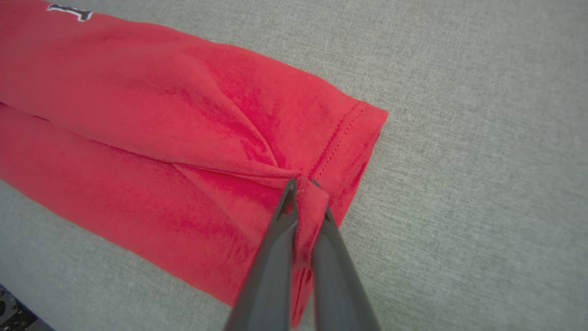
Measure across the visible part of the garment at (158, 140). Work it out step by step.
Actual span ≈ 13.6 cm
Opposite edges: (116, 243), (201, 39)
Span in the image = √((201 − 116)² + (243 − 39)²) = 221 px
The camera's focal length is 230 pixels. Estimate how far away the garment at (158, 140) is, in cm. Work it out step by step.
Depth = focal length × actual span / span in the image = 230 × 13.6 / 221 = 14.2 cm
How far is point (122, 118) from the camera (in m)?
0.135
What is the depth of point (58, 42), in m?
0.157
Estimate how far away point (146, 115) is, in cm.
13.5
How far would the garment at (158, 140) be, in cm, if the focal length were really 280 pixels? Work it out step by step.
Depth = focal length × actual span / span in the image = 280 × 13.6 / 221 = 17.2 cm
